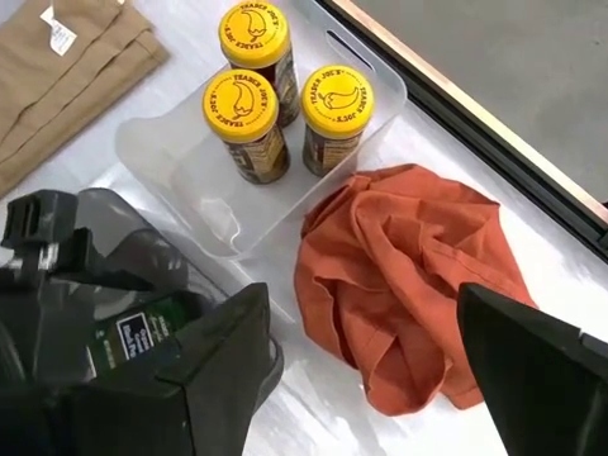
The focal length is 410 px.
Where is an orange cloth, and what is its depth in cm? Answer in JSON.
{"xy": [404, 274], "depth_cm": 28.8}
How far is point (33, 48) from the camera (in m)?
0.395
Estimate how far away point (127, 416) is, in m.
0.044
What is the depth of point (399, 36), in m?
1.416
